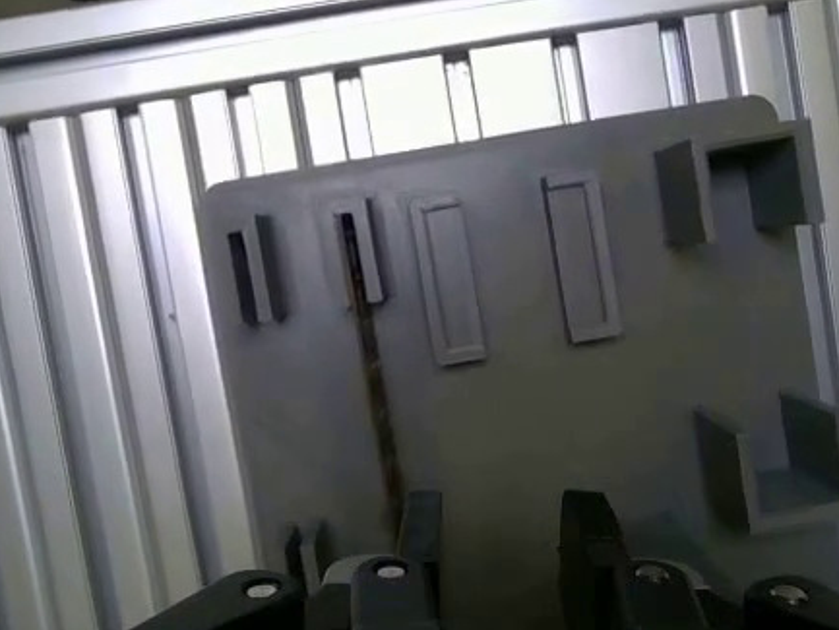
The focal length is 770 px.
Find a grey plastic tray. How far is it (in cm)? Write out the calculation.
Position in the image: (584, 289)
Edges: (249, 475), (814, 380)
Apparent size = √((814 − 249)² + (475 − 380)²) = 573 px
Real size ≈ 20.6 cm
Distance = focal length × real size / apparent size = 770 × 20.6 / 573 = 27.7 cm
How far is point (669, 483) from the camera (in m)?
0.274
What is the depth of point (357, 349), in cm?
27.0
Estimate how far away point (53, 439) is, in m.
0.276
